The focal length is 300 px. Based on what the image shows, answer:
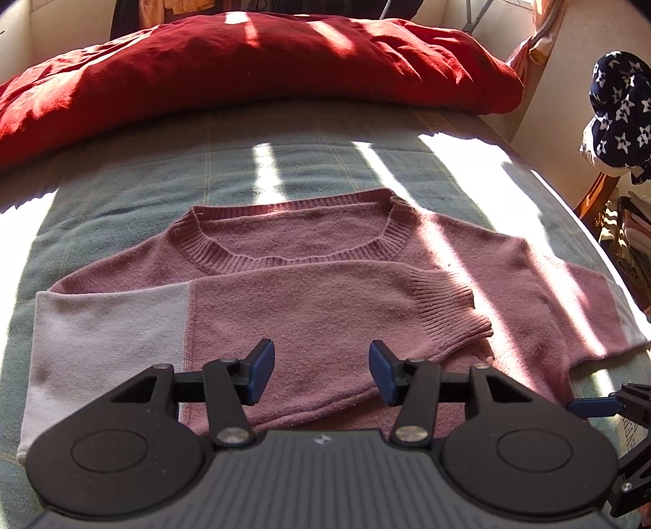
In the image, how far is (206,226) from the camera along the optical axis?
26.0cm

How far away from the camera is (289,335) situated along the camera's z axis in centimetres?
20.4

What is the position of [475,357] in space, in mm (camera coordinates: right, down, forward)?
(119, 64, 208)

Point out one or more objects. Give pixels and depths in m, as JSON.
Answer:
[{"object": "bed", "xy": [142, 183], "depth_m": 0.303}]

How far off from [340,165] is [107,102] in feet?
1.242

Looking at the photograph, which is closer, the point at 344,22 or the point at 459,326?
the point at 459,326

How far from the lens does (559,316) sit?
0.247 m

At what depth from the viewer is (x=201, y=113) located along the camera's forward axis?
1.354 feet

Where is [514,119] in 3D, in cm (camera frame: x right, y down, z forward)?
(115.4, -93.6, 138.0)

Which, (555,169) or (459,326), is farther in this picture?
(555,169)

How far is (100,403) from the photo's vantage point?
2.39 inches

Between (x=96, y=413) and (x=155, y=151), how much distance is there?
39.4cm

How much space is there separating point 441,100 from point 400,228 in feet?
1.393

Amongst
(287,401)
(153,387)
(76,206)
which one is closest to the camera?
(153,387)

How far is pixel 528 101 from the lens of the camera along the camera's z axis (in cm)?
120.8

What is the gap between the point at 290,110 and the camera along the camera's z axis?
43.3 centimetres

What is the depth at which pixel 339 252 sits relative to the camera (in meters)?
0.250

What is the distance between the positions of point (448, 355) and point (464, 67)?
0.633 meters
